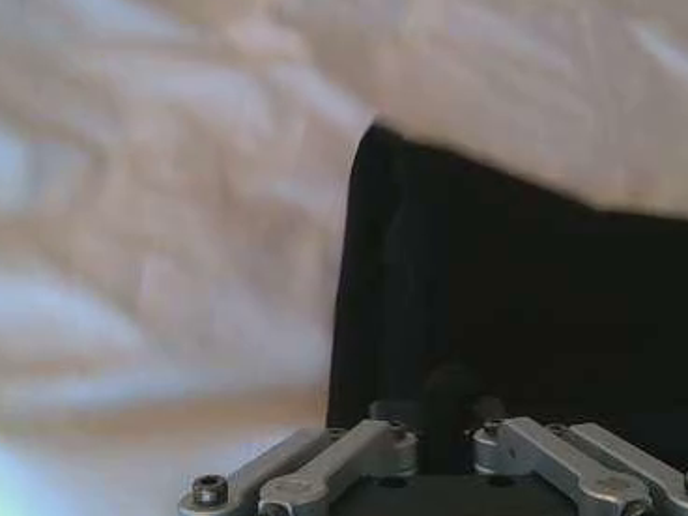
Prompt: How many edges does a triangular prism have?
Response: A triangular prism has nine edges.

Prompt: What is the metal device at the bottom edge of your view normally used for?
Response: Gripping and picking up objects

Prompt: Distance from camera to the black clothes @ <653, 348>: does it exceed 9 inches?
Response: Yes.

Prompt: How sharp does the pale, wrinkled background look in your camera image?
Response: Blurry and soft

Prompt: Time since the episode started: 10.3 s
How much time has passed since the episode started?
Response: 10.3 s

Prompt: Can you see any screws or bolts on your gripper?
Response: Yes, there are bolts visible on the gripper's metal linkages.

